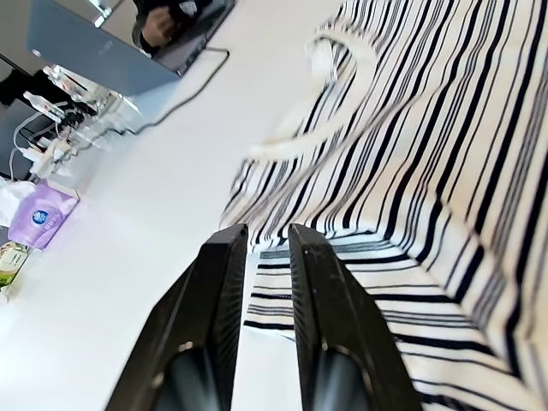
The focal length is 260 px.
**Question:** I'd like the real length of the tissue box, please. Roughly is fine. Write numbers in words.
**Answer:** one hundred twenty-two millimetres

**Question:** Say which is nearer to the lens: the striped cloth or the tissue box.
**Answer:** the striped cloth

